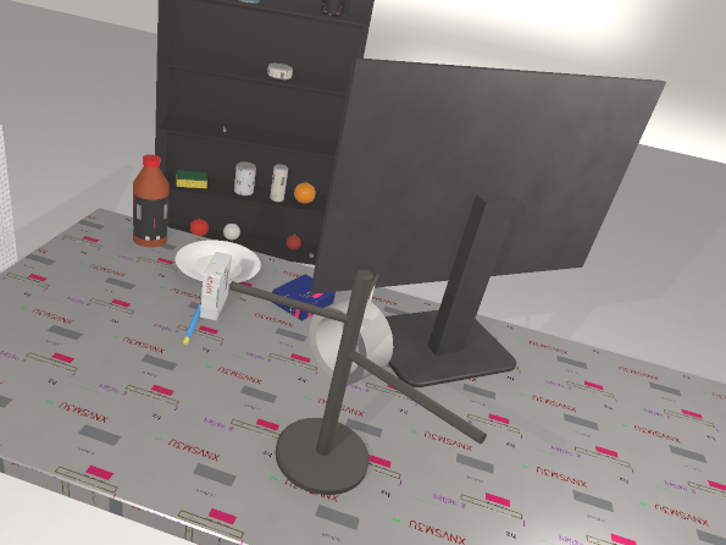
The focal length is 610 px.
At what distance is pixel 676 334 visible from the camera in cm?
251.3

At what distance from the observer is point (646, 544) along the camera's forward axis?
30.04 inches

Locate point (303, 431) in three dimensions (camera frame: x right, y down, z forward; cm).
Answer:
(-7.7, 20.6, 77.9)

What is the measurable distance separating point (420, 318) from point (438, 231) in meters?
0.24

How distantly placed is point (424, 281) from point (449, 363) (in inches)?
5.84

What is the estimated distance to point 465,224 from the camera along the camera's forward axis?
2.944 ft

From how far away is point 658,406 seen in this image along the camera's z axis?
39.83 inches

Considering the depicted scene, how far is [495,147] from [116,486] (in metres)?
0.64

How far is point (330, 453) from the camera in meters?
0.76

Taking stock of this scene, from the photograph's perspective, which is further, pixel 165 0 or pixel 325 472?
pixel 165 0

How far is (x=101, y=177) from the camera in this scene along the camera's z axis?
2.71 m

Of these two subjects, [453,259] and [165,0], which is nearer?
[453,259]

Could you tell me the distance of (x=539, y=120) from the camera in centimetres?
85.4

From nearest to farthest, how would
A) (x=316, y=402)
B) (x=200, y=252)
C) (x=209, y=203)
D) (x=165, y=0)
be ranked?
1. (x=316, y=402)
2. (x=200, y=252)
3. (x=165, y=0)
4. (x=209, y=203)

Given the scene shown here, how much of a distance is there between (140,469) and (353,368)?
283 mm

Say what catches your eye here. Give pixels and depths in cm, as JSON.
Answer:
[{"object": "monitor", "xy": [463, 187], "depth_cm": 85.7}, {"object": "box", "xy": [215, 285], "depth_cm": 92.8}, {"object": "plate", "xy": [203, 252], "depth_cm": 111.9}, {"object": "bottle", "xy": [150, 204], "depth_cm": 106.8}]

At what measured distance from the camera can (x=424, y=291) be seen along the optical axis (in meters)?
2.41

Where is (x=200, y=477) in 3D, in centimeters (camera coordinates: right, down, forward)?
(-19.1, 24.1, 70.0)
